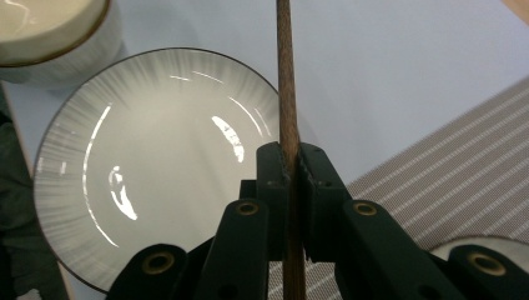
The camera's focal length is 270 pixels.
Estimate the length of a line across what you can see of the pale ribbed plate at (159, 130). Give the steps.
Actual size: about 17.6 cm
Edges: (68, 268), (220, 55)
Size in pixels = sqrt((220 - 68)^2 + (268 - 55)^2) = 262 px
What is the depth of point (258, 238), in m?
0.06
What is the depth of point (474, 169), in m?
0.24
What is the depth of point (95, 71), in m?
0.22
